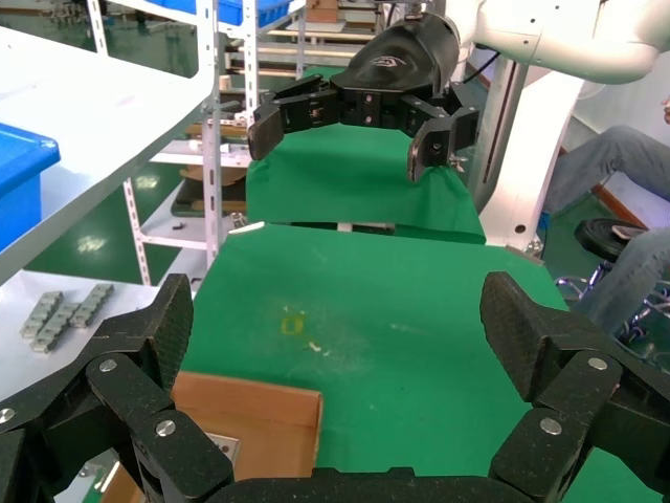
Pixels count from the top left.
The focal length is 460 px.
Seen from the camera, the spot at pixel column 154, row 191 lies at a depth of 256.4cm.
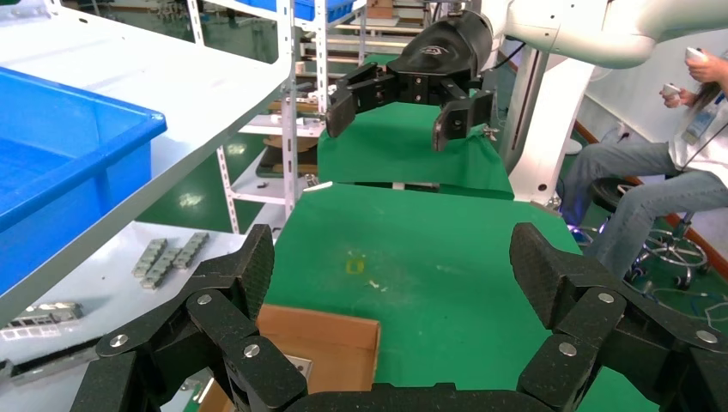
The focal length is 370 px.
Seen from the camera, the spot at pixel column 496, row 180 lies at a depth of 129.3cm.
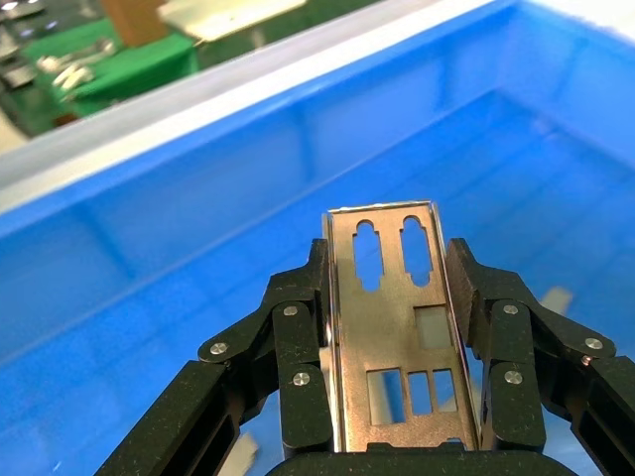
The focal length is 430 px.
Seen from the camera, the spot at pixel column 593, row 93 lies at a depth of 29.5cm.
